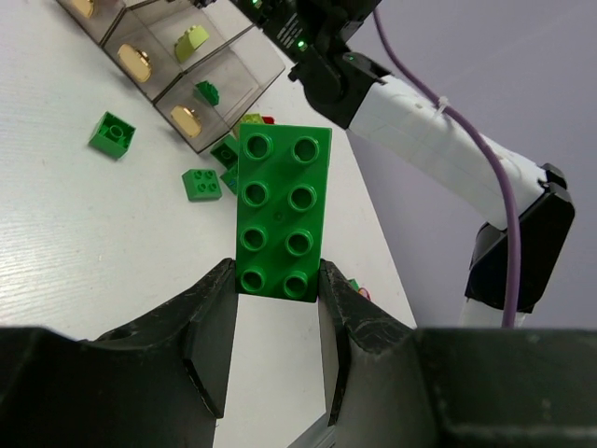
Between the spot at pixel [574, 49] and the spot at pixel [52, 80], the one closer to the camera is the spot at pixel [52, 80].
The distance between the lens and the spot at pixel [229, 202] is 0.478m.
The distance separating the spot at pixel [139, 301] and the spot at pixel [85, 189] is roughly 0.118m.
